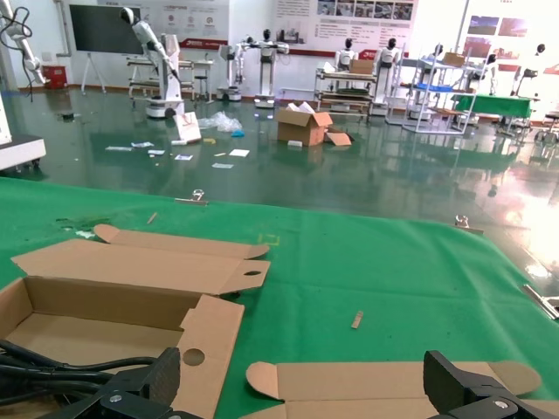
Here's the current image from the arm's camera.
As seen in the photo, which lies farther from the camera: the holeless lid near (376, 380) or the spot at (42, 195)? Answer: spot at (42, 195)
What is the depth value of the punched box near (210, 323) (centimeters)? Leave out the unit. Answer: 34.3
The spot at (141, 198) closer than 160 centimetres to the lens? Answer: Yes
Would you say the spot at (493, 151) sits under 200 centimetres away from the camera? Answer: No
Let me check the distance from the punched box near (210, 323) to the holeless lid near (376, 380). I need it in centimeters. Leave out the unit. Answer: 18.3
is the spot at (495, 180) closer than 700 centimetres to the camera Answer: Yes
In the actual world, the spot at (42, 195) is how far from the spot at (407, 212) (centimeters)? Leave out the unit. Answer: 234.4
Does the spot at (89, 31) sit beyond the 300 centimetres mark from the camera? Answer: Yes
